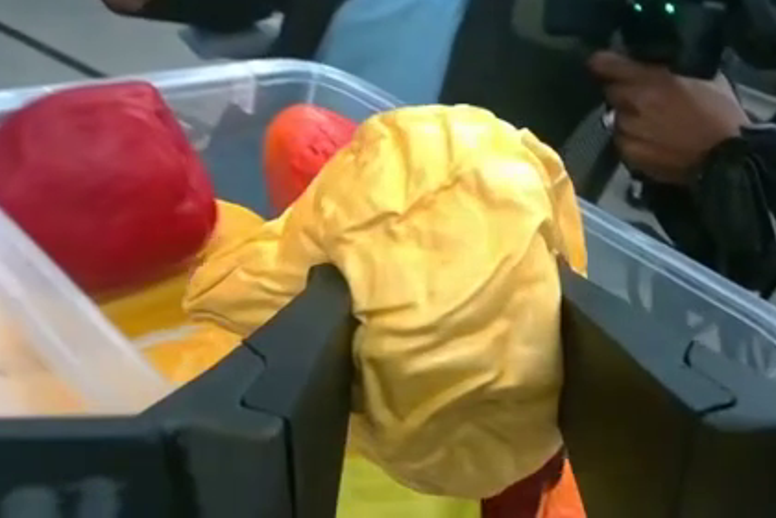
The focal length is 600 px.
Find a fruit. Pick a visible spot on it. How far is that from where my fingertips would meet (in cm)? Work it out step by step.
Where the fingertips would meet: at (454, 295), depth ≈ 11.0 cm
Fruit: at (93, 172), depth ≈ 16.3 cm
Ahead = object depth − fingertip depth = 16.3 − 11.0 = 5.3 cm
Right of the fingertips ≈ -9.4 cm
Down from the fingertips ≈ -2.4 cm
Total distance = √(ahead² + right² + down²) = √(5.3² + (-9.4)² + (-2.4)²) = 11.1 cm
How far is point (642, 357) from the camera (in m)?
0.070
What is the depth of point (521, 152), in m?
0.102
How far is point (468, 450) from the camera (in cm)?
9.4
